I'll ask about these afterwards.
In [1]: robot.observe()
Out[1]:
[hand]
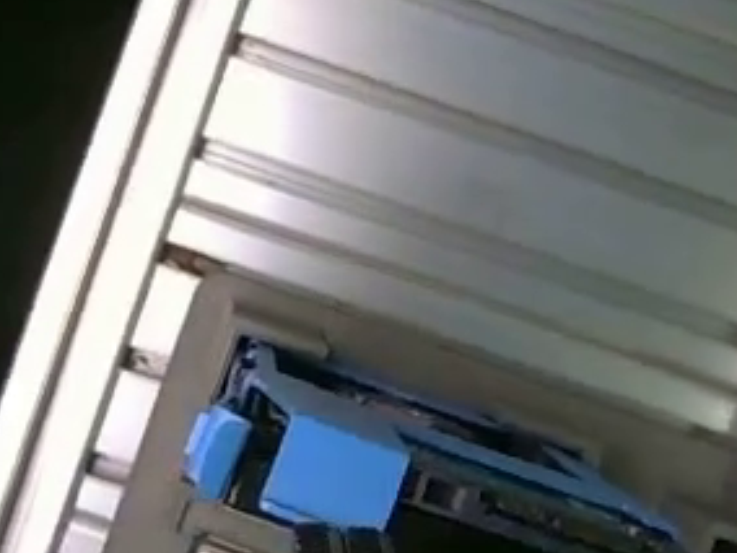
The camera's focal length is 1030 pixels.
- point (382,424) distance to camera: 24 cm
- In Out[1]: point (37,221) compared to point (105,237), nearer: point (105,237)
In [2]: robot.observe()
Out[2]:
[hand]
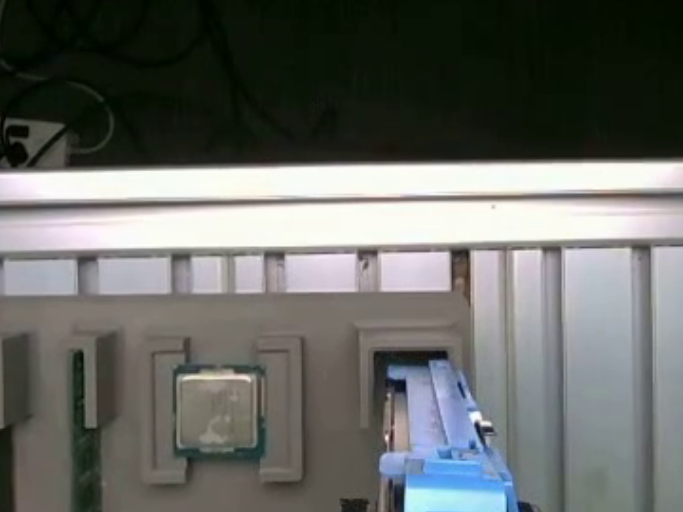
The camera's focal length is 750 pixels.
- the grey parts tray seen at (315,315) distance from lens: 32 cm
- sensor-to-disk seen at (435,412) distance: 19 cm
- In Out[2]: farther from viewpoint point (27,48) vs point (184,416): point (27,48)
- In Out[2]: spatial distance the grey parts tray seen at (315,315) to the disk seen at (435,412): 13 cm
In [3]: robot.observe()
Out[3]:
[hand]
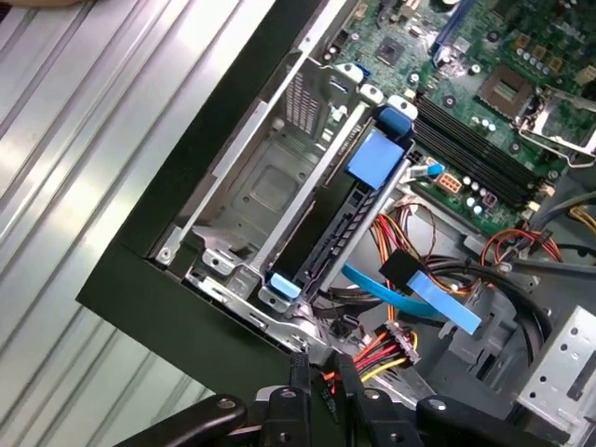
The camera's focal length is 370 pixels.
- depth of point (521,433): 9 cm
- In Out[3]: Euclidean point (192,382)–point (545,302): 31 cm
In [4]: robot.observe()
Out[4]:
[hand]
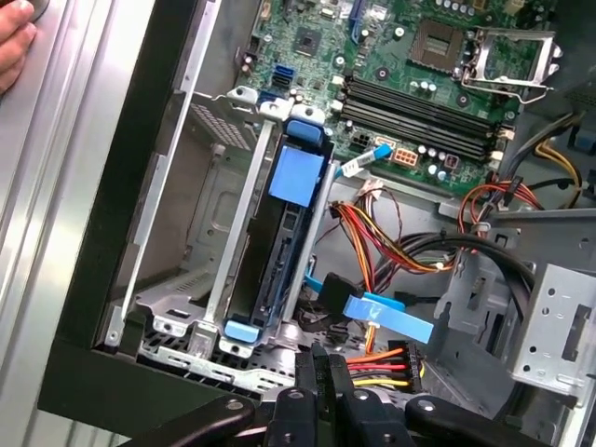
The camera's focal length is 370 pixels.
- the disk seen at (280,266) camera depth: 19 cm
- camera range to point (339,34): 33 cm
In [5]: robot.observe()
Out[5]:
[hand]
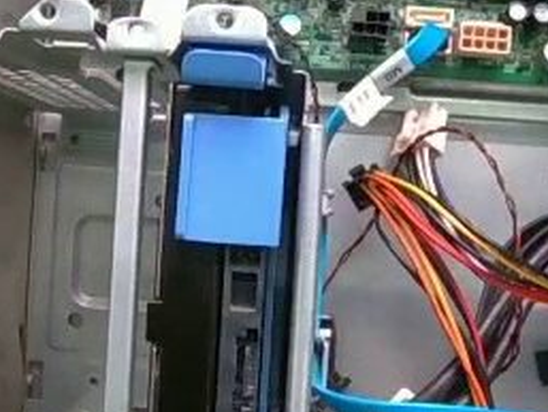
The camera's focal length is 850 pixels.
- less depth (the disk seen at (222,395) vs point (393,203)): the disk seen at (222,395)
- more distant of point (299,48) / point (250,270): point (299,48)
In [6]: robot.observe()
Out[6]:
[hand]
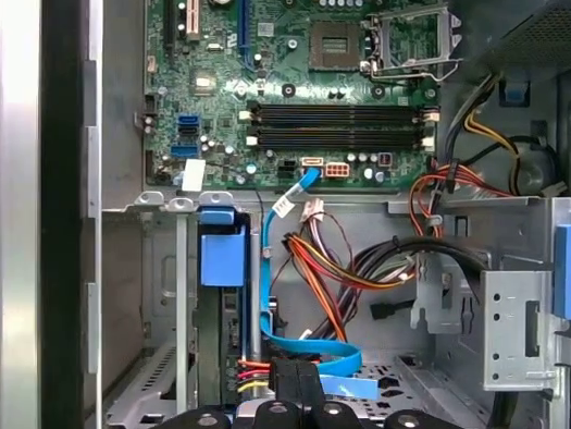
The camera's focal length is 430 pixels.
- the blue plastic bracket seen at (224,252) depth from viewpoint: 22 cm
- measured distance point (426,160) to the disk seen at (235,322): 23 cm
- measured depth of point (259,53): 36 cm
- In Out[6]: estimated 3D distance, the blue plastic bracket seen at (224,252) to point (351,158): 17 cm
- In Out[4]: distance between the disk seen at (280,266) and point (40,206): 28 cm
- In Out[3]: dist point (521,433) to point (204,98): 35 cm
